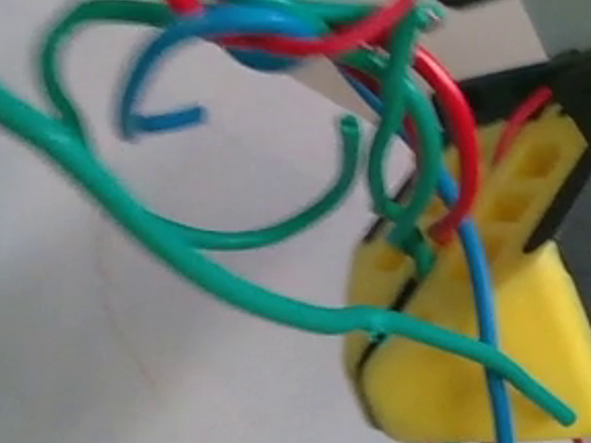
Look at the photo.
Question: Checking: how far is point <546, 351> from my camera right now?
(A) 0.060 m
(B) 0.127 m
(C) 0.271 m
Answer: (B)

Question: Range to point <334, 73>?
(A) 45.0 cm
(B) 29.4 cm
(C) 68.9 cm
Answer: (C)

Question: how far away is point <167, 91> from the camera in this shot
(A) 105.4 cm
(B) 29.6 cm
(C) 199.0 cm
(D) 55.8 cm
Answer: (D)

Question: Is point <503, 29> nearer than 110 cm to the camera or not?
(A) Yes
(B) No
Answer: (A)

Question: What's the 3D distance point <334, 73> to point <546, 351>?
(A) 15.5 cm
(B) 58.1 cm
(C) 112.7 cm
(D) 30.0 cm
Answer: (B)

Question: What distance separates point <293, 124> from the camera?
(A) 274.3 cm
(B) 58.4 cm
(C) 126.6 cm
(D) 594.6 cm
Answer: (B)

